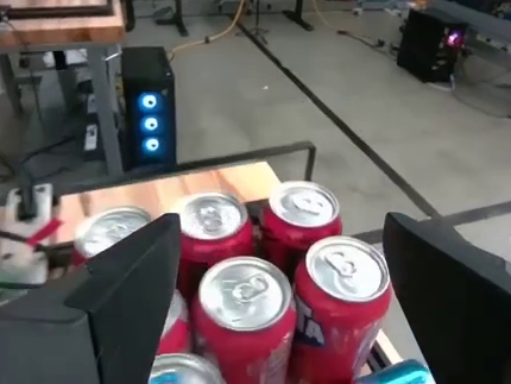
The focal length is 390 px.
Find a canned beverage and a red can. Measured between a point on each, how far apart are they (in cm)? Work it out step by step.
Canned beverage: at (301, 213), depth ≈ 29.6 cm
Red can: at (344, 294), depth ≈ 23.8 cm
Offset in the image plane ≈ 4.8 cm
Depth offset = 29.6 - 23.8 = 5.8 cm
Total distance = sqrt(offset in the image plane^2 + depth offset^2) = sqrt(4.8^2 + 5.8^2) = 7.5 cm
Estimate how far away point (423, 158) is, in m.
2.208
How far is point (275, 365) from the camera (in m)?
0.229
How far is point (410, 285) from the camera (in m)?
0.091
